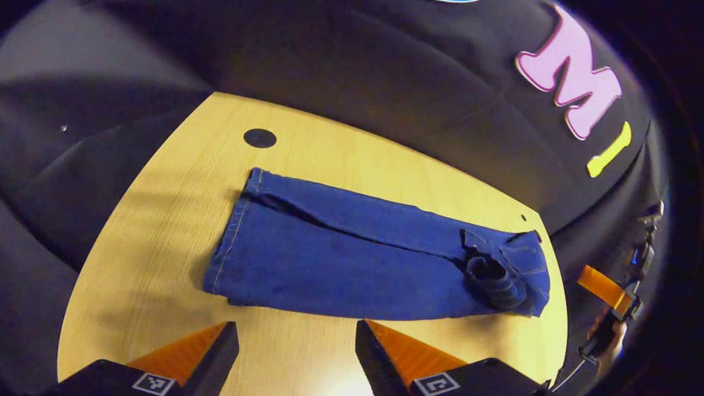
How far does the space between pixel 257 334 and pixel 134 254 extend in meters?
0.15

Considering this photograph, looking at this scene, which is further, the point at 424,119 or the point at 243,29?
the point at 424,119

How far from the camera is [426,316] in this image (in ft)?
0.91

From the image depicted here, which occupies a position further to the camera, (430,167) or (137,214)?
(430,167)

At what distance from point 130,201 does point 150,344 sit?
0.18m

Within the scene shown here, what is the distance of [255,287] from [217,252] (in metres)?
0.06

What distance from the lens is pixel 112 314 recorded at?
0.385 ft

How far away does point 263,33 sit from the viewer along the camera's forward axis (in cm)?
27.2

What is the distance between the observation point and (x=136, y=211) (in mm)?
194

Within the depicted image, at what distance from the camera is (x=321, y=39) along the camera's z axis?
28.8 centimetres

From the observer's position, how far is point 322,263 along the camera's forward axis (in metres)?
0.26

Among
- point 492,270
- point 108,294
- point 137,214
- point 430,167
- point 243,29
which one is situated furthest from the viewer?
point 430,167

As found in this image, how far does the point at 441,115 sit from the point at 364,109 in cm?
14.5

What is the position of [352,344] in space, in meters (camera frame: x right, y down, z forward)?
(0.008, 0.168, 0.213)

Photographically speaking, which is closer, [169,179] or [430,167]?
[169,179]

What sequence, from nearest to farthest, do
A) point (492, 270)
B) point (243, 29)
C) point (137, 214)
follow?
point (137, 214)
point (243, 29)
point (492, 270)

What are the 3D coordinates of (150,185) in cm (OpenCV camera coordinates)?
(-23.5, -2.2, 22.3)

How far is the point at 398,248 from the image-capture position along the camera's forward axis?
0.33m

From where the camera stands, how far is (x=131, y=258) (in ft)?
0.53

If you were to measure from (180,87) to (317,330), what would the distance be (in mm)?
500

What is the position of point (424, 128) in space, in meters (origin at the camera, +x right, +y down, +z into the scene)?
(0.149, -0.155, 0.462)

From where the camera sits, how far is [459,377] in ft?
0.21

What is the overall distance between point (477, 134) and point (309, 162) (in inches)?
13.63
